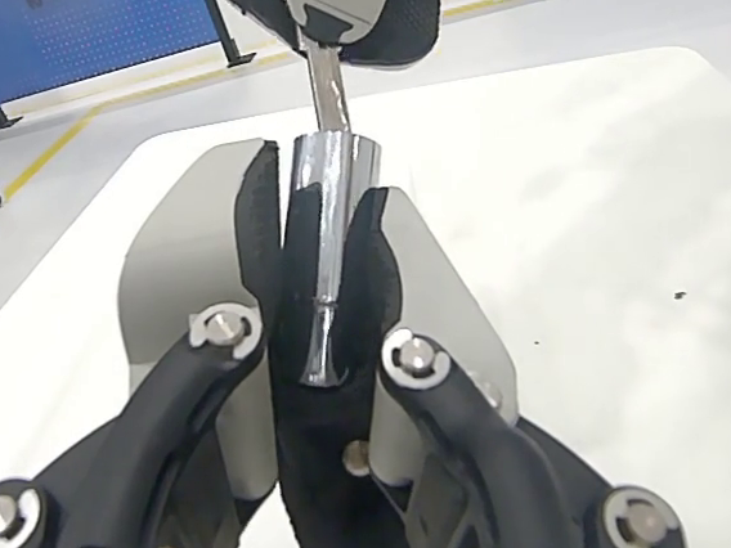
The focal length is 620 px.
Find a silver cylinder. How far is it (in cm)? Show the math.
Pixel: (344, 164)
Edge pixels: (311, 384), (339, 131)
Size in pixels = sqrt((339 - 311)^2 + (384 - 131)^2) = 255 px
True size: about 5.1 cm
Distance = focal length * true size / size in pixels = 620 * 5.1 / 255 = 12.4 cm
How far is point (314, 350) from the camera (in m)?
0.110
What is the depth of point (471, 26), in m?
2.705
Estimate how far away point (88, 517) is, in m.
0.067
